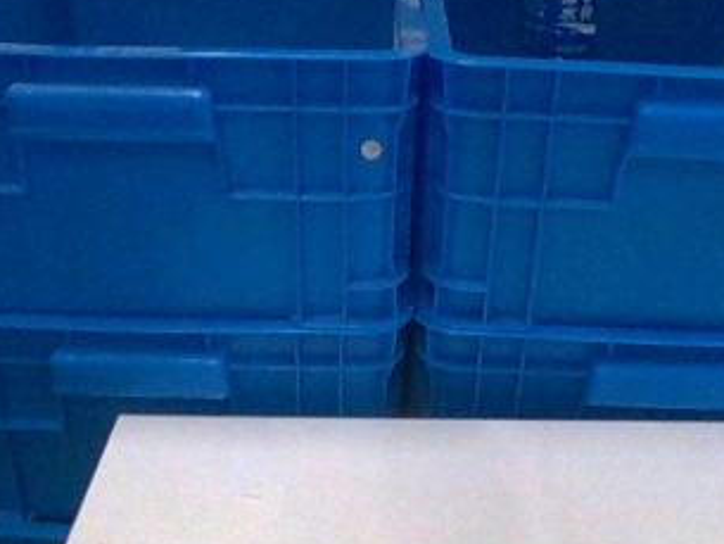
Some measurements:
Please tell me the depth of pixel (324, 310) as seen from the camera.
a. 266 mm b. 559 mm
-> b
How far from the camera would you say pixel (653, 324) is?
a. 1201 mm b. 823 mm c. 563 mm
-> c
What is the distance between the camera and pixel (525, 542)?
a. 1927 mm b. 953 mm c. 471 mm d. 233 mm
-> c
